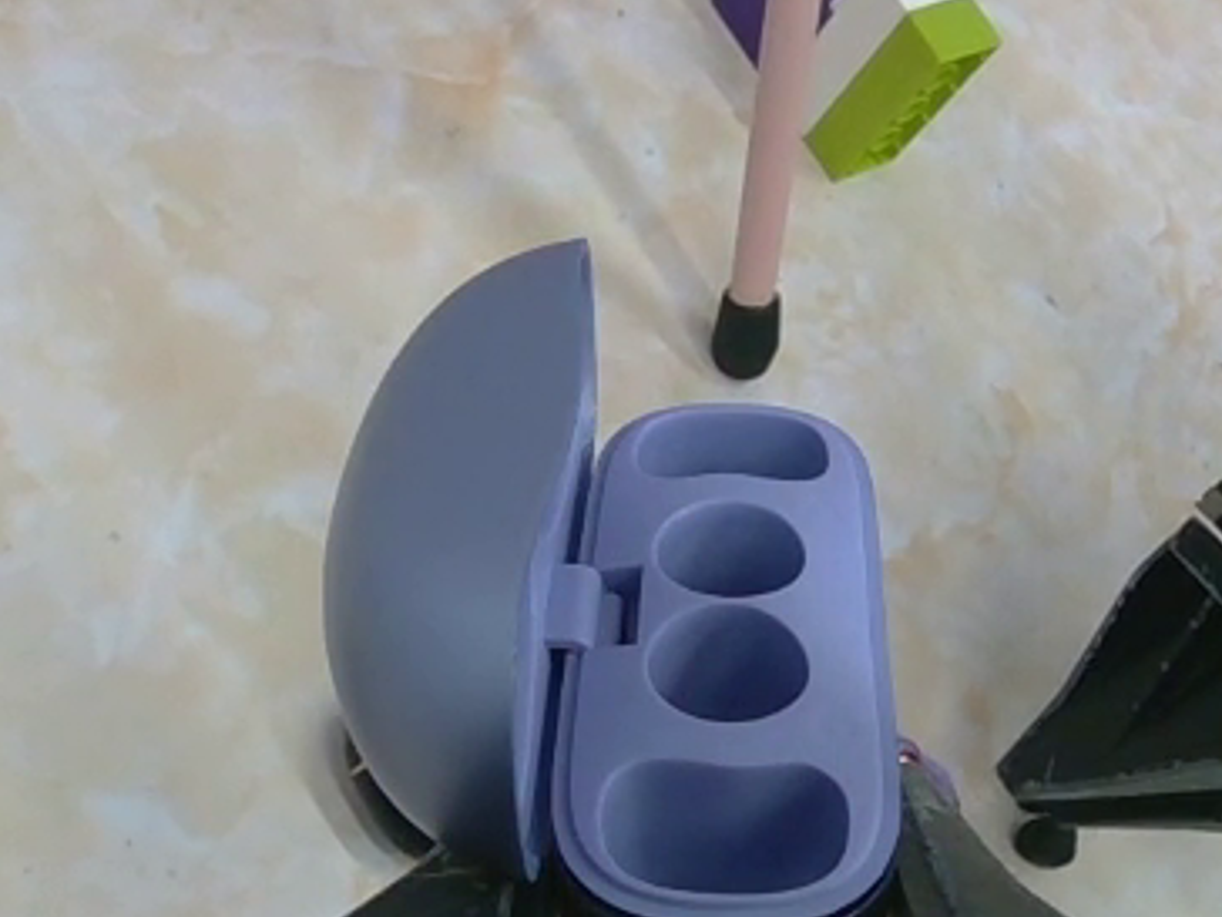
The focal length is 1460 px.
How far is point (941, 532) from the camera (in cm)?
45.8
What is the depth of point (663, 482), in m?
0.131
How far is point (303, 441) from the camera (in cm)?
36.9
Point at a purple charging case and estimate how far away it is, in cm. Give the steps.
Pixel: (609, 656)
Endpoints: (353, 445), (893, 838)
Size in pixels = √((893 - 353)² + (838 - 445)²) = 668 px
Real size ≈ 5.0 cm
Distance = focal length × real size / size in pixels = 1460 × 5.0 / 668 = 10.9 cm
